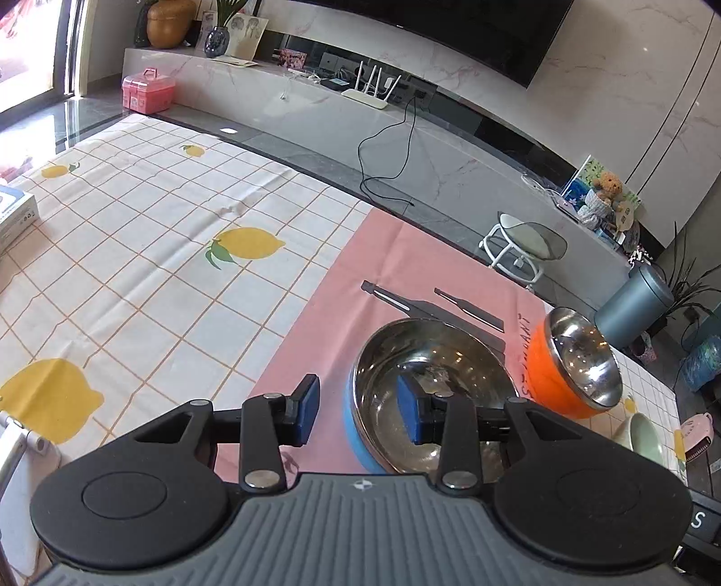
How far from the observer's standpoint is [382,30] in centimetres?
115.4

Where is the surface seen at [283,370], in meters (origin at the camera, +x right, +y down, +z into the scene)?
(-0.057, 0.052, 0.244)

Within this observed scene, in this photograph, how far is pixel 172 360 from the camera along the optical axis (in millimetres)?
215

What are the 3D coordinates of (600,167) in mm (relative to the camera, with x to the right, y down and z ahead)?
(1117, -621, 1170)

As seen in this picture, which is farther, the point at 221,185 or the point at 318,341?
the point at 221,185

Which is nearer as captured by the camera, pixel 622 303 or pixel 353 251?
pixel 353 251

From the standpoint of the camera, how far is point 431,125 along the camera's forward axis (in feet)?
4.252

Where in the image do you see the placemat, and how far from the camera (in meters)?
(342, 280), 0.331 meters

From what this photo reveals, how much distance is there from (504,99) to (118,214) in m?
1.508

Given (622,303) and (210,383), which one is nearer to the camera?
(210,383)

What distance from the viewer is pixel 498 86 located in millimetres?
1161

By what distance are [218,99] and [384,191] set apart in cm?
99.0

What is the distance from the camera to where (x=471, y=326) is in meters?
0.348

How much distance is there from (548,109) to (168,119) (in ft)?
5.862

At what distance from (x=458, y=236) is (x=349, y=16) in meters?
1.170

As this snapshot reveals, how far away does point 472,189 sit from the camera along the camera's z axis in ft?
4.219

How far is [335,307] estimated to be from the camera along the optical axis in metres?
0.303

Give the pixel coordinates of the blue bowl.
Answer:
(381,407)

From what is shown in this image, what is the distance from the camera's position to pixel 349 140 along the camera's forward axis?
1.333 m
